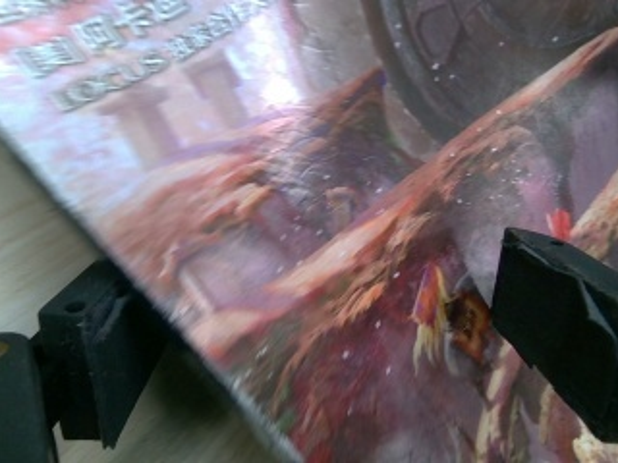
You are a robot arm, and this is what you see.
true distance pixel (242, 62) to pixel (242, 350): 0.05 m
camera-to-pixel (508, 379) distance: 0.09 m
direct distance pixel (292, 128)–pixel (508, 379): 0.07 m
